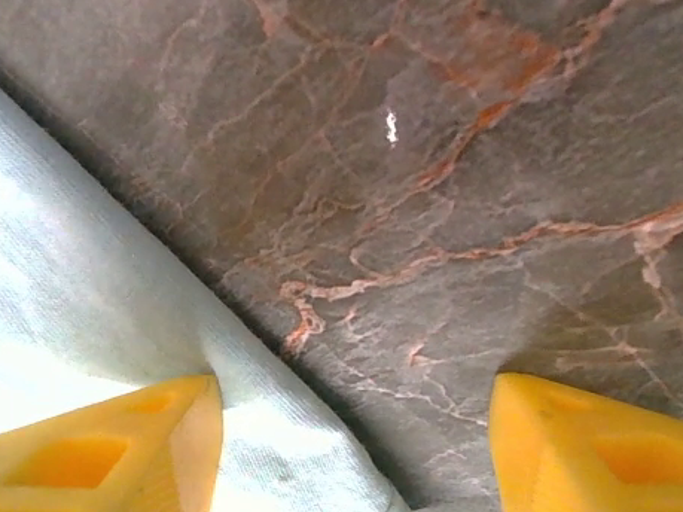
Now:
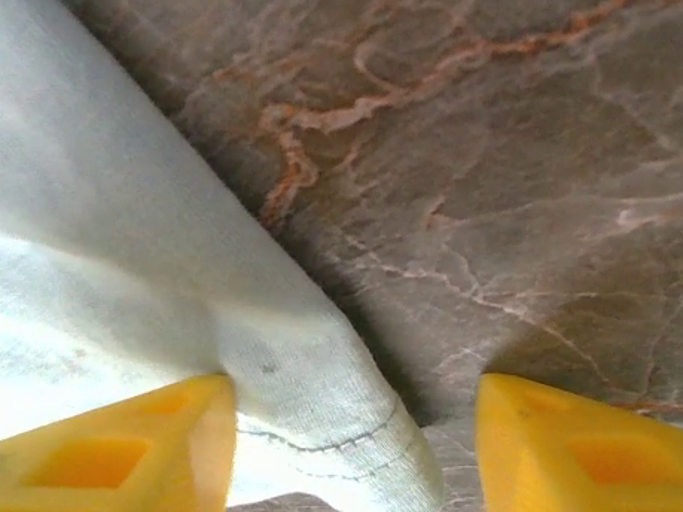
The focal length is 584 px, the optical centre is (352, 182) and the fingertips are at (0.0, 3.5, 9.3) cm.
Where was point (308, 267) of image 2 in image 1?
[318, 388]
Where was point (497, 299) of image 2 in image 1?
[471, 415]
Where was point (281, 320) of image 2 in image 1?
[295, 434]
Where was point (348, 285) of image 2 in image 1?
[351, 401]
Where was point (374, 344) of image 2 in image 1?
[373, 446]
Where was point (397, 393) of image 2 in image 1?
[394, 486]
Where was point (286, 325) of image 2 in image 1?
[298, 438]
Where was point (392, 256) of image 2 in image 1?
[385, 382]
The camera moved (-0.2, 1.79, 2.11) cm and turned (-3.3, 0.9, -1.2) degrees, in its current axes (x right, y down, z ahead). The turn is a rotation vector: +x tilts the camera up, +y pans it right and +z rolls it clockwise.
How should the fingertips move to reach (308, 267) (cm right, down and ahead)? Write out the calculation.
Same point in image 1: (318, 388)
Lens distortion: small
With the camera's turn undone = (318, 388) rotated by (3.3, -0.9, 1.2) degrees = (306, 350)
Parallax in y = 350 - 267 = 83 px
Pixels from centre = 350 - 182 = 168 px
Depth = (focal length · move down - pixels from centre · move ahead) / parallax = (584 · 1.79 - 168 · 2.11) / 83 = (1045.36 - 354.48) / 83 = 690.88 / 83 = 8.3 cm
Right of the camera = (x - centre x) · depth / focal length = (308 - 352) · 8.3 / 584 = -0.6 cm
Down from the camera = (y - centre y) · depth / focal length = (267 - 182) · 8.3 / 584 = 1.2 cm
From the fingertips = (right, down, depth) - fingertips = (-0.6, 1.2, 8.3) - (0.0, 3.5, 9.3) = (-0.6, -2.3, -1.0) cm
Is that point where the fingertips would close? no
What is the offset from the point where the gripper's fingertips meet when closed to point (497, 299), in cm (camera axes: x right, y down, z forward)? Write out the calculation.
Same point in image 1: (471, 415)
Lens distortion: small
With the camera's turn undone = (471, 415) rotated by (3.3, -0.9, 1.2) degrees = (455, 378)
Parallax in y = 378 - 299 = 79 px
Pixels from centre = 378 - 182 = 196 px
Depth = (focal length · move down - pixels from centre · move ahead) / parallax = (584 · 1.79 - 196 · 2.11) / 79 = (1045.36 - 413.56) / 79 = 631.8 / 79 = 8.0 cm
Right of the camera = (x - centre x) · depth / focal length = (497 - 352) · 8.0 / 584 = 2.0 cm
Down from the camera = (y - centre y) · depth / focal length = (299 - 182) · 8.0 / 584 = 1.6 cm
From the fingertips = (right, down, depth) - fingertips = (2.0, 1.6, 8.0) - (0.0, 3.5, 9.3) = (2.0, -1.9, -1.3) cm
Is that point where the fingertips would close? no
